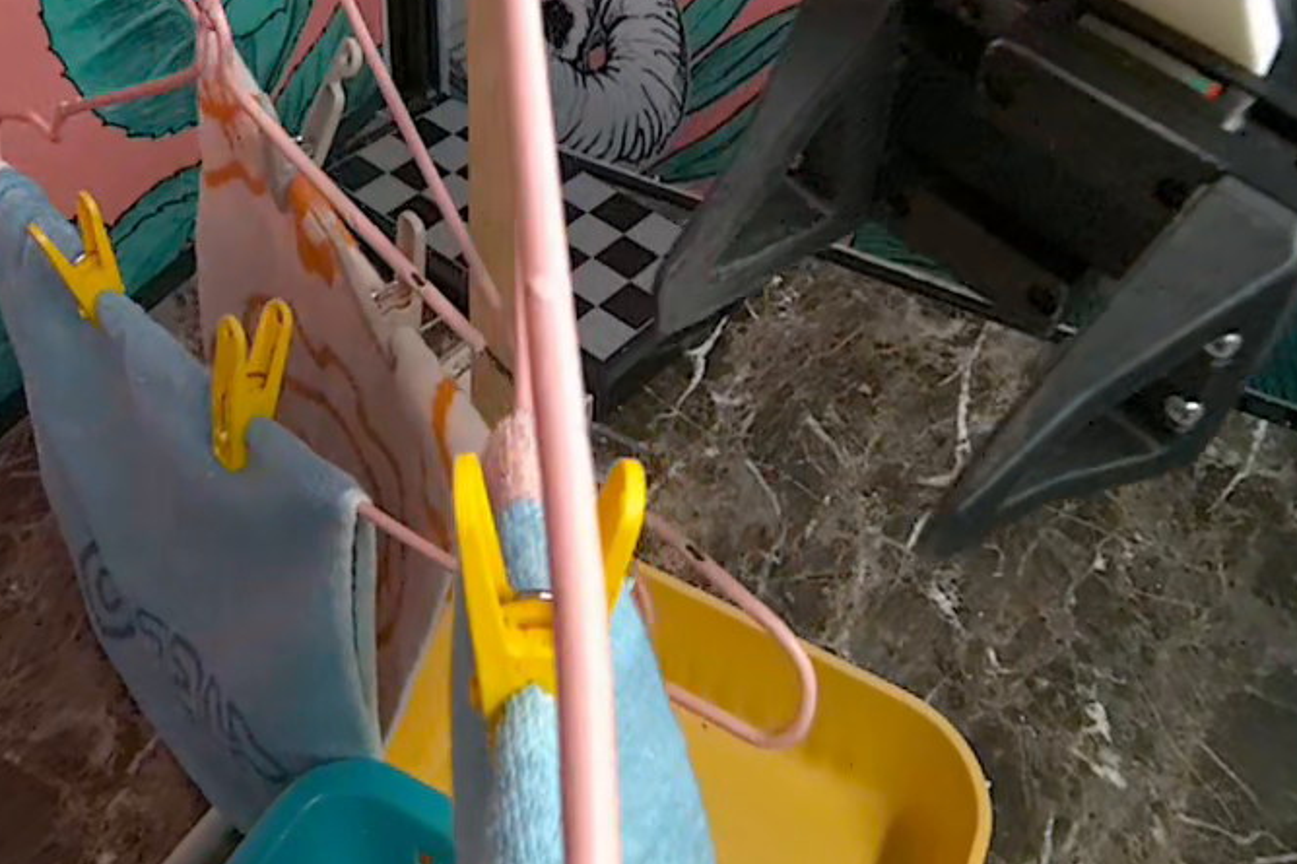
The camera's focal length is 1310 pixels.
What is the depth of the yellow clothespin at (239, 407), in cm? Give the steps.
Real size: about 5.1 cm
Edges: (227, 471), (258, 317)
Size in pixels = sqrt((258 - 227)^2 + (471 - 317)^2) = 157 px
Distance from the camera = focal length * real size / size in pixels = 1310 * 5.1 / 157 = 42.6 cm
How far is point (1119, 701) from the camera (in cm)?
65.5
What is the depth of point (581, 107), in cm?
104.3
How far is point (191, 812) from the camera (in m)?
0.595
